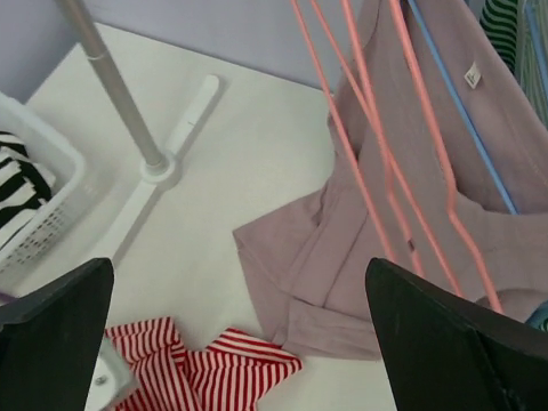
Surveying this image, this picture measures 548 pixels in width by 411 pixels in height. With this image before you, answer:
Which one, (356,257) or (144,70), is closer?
(356,257)

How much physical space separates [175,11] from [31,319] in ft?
2.363

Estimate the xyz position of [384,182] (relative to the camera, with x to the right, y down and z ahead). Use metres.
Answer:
(0.121, -0.026, 0.506)

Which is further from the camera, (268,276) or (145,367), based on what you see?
(268,276)

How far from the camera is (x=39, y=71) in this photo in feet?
2.685

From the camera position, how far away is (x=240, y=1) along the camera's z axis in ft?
2.075

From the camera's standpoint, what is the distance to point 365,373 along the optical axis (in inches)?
20.56

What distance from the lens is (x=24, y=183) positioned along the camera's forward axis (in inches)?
23.80

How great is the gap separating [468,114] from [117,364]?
0.288m

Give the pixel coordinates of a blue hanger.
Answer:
(458, 101)

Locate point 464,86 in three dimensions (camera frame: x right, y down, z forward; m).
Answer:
(0.122, -0.077, 0.295)

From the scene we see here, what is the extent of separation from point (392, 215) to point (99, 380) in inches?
14.10

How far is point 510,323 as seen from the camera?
93 mm

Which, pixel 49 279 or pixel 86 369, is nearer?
pixel 86 369

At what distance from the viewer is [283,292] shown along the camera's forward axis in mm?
570

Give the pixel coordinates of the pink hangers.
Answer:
(376,126)

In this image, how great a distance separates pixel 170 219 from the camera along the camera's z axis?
63.5 centimetres

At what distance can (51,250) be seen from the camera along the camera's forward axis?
627mm

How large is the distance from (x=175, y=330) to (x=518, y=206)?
414 mm
